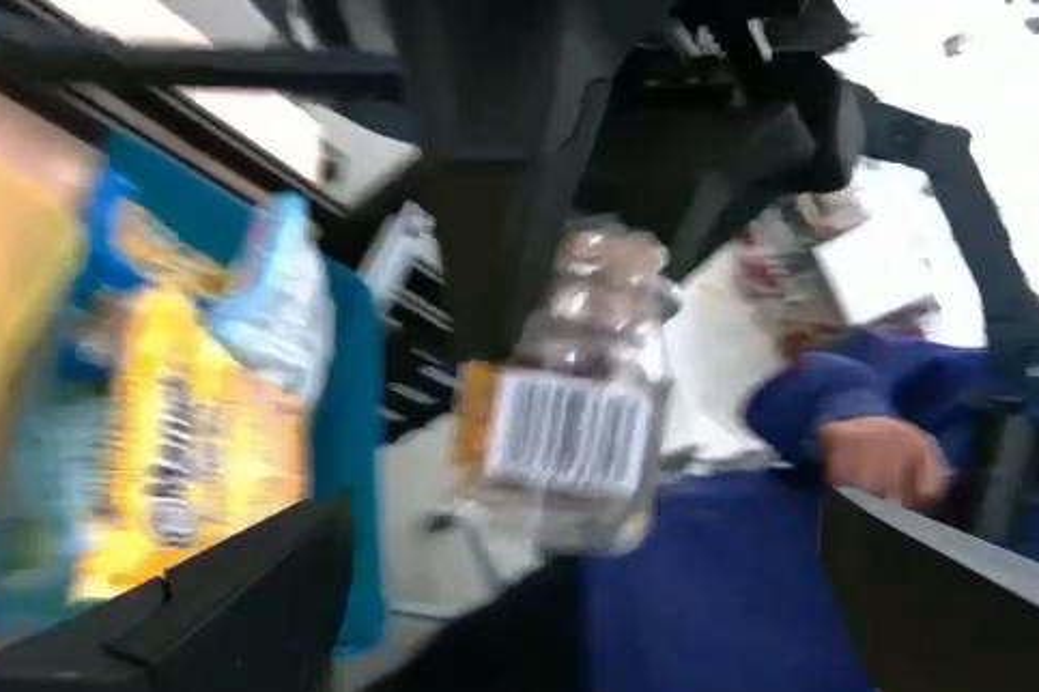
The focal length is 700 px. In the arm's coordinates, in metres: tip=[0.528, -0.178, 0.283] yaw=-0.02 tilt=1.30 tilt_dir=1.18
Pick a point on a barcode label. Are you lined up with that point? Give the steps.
Barcode label: pixel (566, 430)
Going straight down, the gripper lands at: (530, 540)
Error right in the picture ≈ -0.005 m, ignoring height (the point only appears right of the landing spot because of the viewpoint)
Error up in the picture ≈ 0.014 m
Picture right, in the arm's axes = (cos(yaw), sin(yaw)) = (cos(-0.02), sin(-0.02)) = (1.000, -0.020)
Picture up, in the arm's axes = (-sin(yaw), cos(yaw)) = (0.020, 1.000)
Move = error right × picture right + error up × picture up = -0.005 × (1.000, -0.020) + 0.014 × (0.020, 1.000) = (-0.005, 0.014) m
Goal = tip + move = (0.528, -0.178) + (-0.005, 0.014) = (0.523, -0.164) m
Length of the move = √((-0.005)² + 0.014²) = 0.015 m
Lined up (within 0.02 m)? 0.015 < 0.02, so yes
